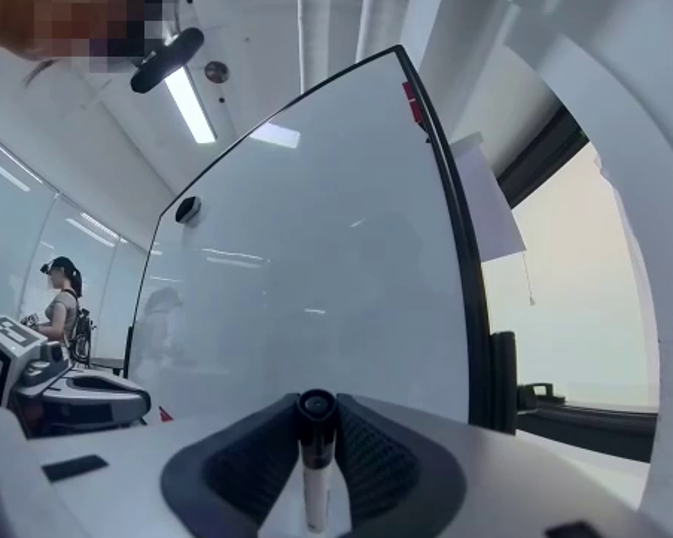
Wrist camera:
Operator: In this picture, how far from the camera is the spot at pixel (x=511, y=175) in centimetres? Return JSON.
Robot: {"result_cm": 72.6}
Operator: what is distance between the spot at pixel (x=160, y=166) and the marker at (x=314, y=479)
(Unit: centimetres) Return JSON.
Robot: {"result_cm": 382.8}
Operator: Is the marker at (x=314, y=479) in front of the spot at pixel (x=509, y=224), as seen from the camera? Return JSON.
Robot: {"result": true}
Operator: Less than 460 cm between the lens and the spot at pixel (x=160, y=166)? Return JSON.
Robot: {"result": true}
